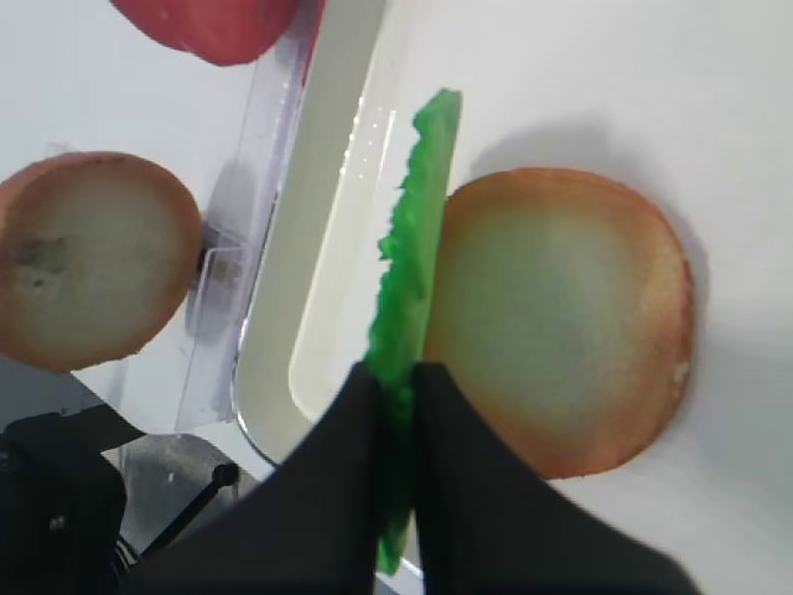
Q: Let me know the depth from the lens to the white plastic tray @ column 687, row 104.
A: The estimated depth of the white plastic tray @ column 687, row 104 from the camera is 0.180 metres.
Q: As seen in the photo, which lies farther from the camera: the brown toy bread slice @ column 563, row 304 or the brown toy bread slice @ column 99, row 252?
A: Of the brown toy bread slice @ column 563, row 304 and the brown toy bread slice @ column 99, row 252, the one sitting further away is the brown toy bread slice @ column 99, row 252.
